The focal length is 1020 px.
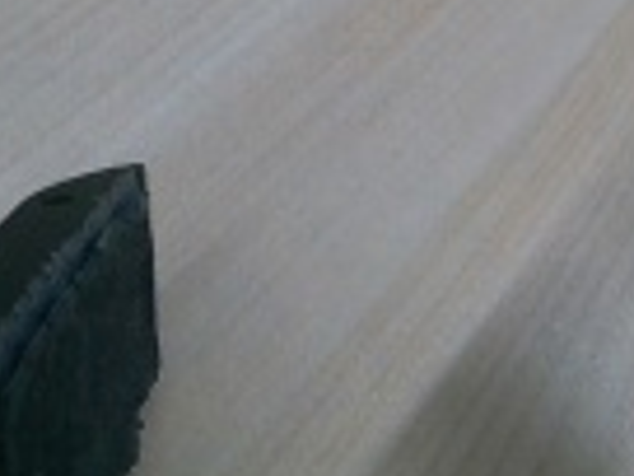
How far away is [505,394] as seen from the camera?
0.398 ft

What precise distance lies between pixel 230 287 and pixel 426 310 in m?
0.024

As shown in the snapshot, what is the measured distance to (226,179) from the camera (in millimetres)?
125

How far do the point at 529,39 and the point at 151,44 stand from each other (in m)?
0.053

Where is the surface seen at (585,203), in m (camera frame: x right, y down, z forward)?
(0.036, -0.005, 0.134)

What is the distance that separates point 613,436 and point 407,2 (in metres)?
0.064

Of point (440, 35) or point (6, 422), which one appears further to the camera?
point (440, 35)

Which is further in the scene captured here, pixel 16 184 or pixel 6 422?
pixel 16 184

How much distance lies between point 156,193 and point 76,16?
26mm

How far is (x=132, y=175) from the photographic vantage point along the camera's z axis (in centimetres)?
9.2

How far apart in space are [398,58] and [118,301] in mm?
63

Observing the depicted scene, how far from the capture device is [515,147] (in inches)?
5.31

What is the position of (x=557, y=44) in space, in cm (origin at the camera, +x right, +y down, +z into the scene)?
(3.5, -2.8, 14.3)

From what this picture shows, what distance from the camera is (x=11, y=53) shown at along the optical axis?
0.125 m

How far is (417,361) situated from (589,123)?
0.044 metres

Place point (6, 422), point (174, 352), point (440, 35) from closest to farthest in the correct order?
point (6, 422), point (174, 352), point (440, 35)

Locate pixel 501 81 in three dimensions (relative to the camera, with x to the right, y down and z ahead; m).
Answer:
(0.026, -0.022, 0.138)

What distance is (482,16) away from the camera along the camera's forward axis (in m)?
0.142

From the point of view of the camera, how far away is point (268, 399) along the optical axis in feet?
0.379

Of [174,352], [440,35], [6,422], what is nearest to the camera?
[6,422]

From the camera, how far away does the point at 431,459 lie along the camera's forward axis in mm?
117

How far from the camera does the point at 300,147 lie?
0.128 m
